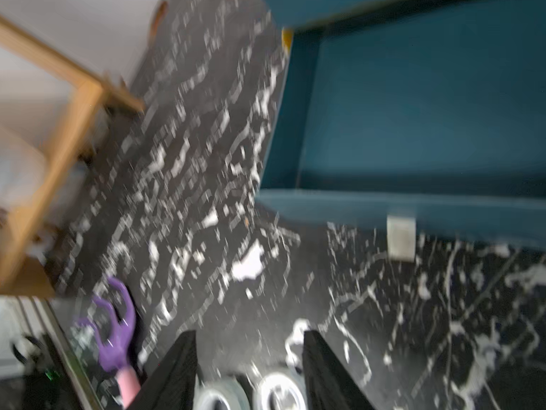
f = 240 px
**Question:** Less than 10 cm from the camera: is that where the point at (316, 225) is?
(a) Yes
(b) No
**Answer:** (b) No

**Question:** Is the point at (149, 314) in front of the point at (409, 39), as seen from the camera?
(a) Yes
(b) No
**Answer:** (b) No

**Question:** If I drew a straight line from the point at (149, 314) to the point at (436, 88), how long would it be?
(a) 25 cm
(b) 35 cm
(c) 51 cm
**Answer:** (b) 35 cm

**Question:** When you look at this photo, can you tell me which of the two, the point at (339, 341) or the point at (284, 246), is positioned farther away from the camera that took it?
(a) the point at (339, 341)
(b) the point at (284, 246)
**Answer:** (b) the point at (284, 246)

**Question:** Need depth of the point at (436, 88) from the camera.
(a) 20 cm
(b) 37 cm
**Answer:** (a) 20 cm

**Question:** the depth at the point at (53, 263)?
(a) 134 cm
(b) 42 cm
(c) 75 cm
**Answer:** (b) 42 cm

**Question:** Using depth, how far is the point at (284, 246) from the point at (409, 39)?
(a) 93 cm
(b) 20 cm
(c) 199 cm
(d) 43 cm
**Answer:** (b) 20 cm

